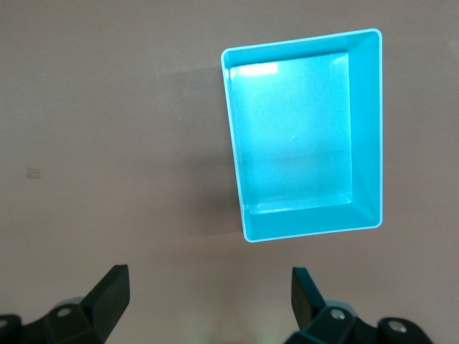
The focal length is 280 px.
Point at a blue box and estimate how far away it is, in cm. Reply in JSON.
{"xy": [305, 97], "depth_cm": 51.8}
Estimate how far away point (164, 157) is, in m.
0.552
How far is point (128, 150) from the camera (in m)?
0.549
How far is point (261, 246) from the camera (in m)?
0.598
